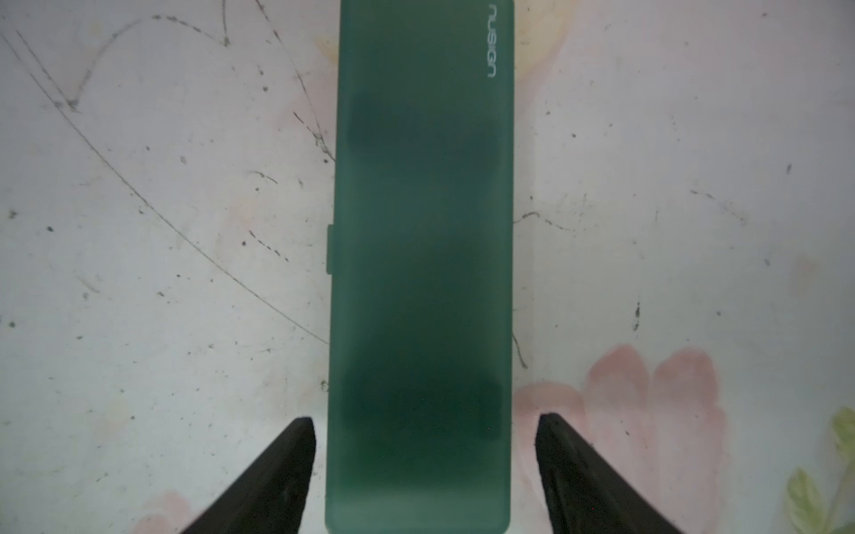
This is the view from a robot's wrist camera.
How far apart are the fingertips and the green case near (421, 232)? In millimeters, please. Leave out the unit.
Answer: 63
